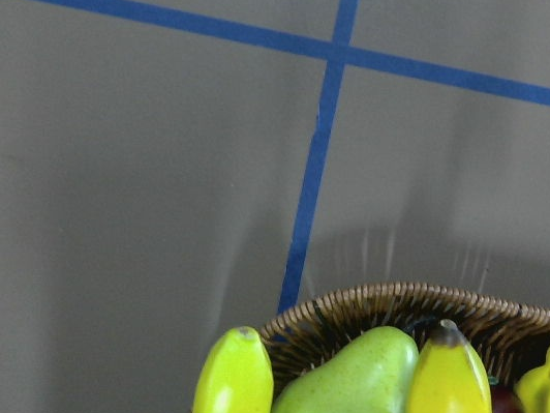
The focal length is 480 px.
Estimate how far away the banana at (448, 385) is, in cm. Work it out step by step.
True size: about 2.9 cm
Endpoints: (411, 385), (488, 385)
Apparent size = 488 - 411 = 77 px
Depth = focal length * true size / apparent size = 480 * 2.9 / 77 = 18.1 cm
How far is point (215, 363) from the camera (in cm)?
19.9
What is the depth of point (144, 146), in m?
0.261
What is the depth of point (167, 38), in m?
0.256
